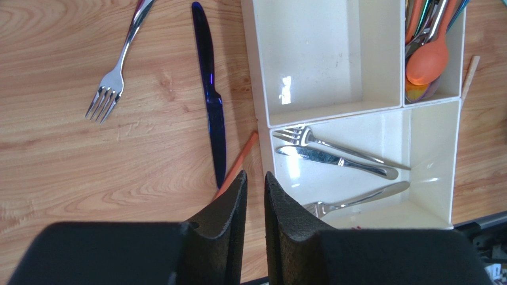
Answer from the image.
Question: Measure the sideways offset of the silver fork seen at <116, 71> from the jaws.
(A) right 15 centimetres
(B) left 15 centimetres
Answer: (B)

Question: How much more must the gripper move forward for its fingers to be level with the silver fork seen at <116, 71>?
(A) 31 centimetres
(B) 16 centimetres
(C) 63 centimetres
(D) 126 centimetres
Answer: (B)

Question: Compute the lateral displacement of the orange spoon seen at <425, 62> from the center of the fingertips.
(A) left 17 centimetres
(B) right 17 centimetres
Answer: (B)

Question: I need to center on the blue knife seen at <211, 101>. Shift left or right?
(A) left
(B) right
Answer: (A)

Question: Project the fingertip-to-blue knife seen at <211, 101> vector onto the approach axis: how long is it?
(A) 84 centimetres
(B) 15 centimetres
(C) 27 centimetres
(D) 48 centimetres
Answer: (B)

